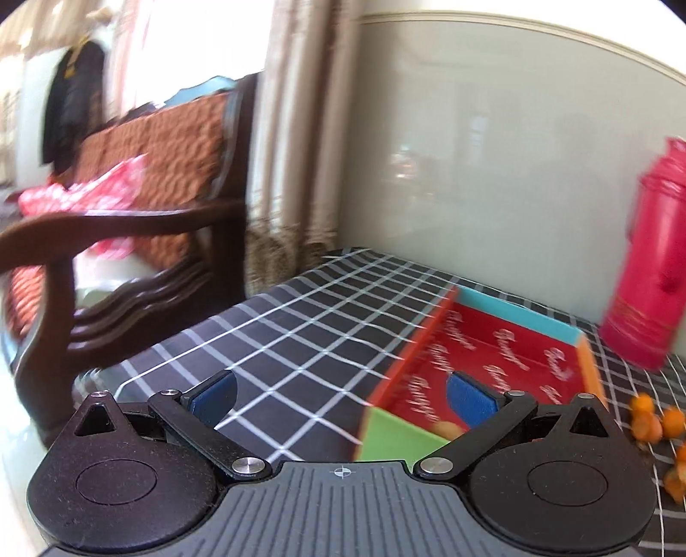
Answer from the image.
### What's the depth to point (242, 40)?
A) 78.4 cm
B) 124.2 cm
A)

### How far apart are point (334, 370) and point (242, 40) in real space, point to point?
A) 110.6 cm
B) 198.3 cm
A)

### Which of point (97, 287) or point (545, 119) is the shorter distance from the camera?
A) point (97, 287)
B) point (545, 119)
B)

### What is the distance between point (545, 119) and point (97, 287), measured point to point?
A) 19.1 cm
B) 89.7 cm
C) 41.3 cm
B)

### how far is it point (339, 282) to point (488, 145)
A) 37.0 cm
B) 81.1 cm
A)

